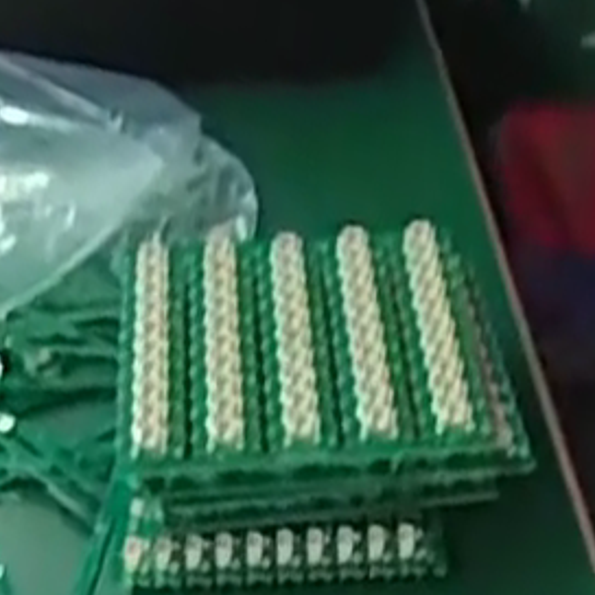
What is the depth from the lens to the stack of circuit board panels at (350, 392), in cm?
40.3
